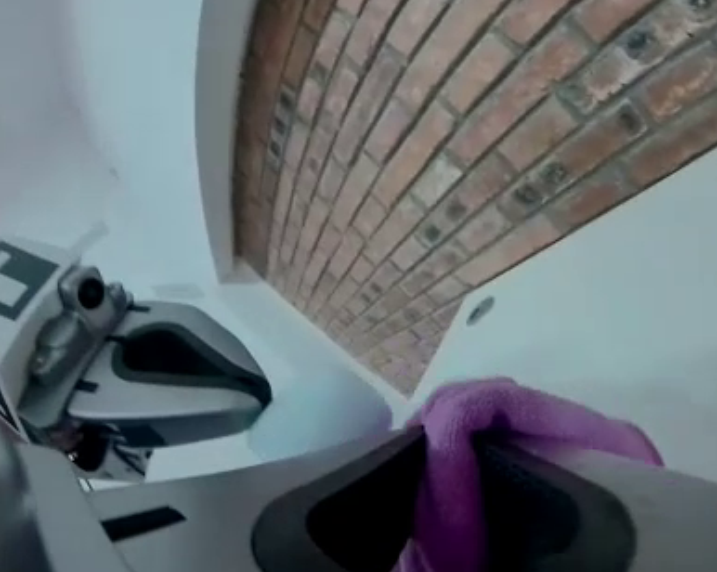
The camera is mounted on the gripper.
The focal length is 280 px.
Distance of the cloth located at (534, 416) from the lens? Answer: about 78 millimeters
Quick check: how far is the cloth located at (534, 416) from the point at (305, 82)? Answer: about 624 millimeters
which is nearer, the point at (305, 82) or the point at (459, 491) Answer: the point at (459, 491)
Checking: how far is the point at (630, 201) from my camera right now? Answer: about 246 millimeters
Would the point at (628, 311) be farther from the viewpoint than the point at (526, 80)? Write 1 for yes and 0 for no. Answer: 0
